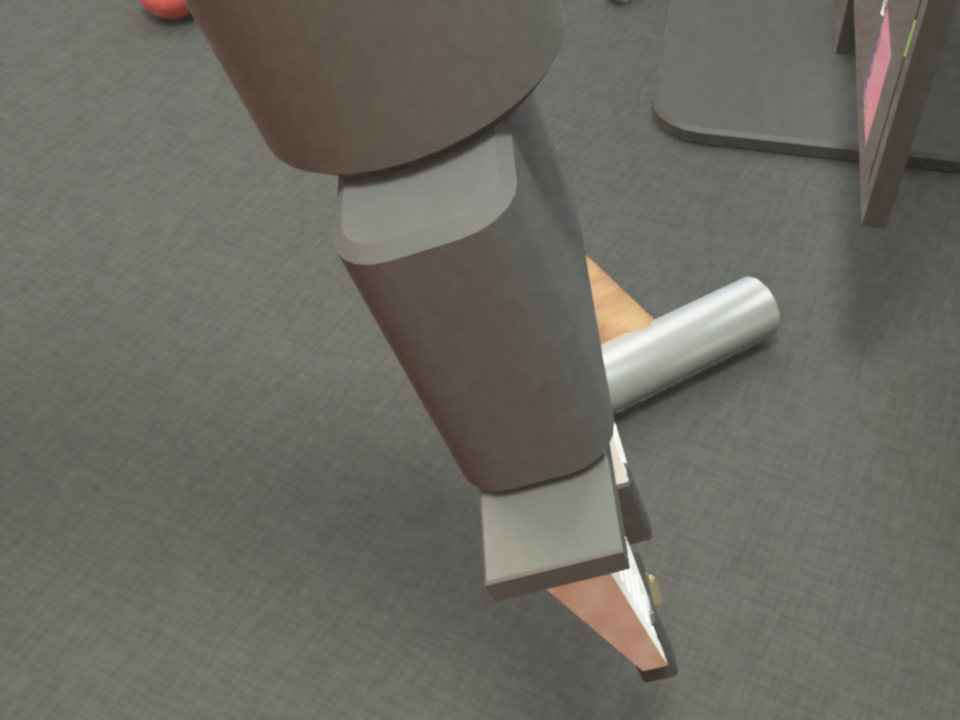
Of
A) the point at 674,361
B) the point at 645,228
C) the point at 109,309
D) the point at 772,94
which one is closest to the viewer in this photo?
the point at 674,361

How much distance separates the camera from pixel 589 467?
0.669ft

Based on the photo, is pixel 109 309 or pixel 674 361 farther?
pixel 109 309

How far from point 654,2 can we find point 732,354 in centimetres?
29.2

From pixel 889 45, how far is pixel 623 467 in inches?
7.54

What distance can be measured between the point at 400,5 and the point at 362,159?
2.5cm

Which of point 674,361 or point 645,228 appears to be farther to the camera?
point 645,228

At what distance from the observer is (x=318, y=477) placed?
1.435ft

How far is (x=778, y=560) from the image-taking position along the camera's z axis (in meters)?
0.41

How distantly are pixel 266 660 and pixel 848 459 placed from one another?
0.23m

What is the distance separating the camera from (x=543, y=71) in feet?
0.58

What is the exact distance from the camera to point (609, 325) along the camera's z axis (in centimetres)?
46.1

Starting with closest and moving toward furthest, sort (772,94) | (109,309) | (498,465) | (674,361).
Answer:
(498,465) → (674,361) → (109,309) → (772,94)

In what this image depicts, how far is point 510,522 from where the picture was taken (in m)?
0.20

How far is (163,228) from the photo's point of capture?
538 millimetres

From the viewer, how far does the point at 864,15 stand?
0.46m

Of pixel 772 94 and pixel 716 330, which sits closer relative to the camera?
pixel 716 330

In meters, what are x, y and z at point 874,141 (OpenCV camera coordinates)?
(0.132, -0.073, 0.393)

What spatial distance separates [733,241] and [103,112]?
0.32 m

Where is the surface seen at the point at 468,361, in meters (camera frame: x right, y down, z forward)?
(-0.002, 0.000, 0.182)

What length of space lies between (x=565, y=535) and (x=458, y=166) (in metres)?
0.06

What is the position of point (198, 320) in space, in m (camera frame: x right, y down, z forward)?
(-0.119, -0.017, 0.496)

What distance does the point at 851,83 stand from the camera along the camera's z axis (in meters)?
0.60
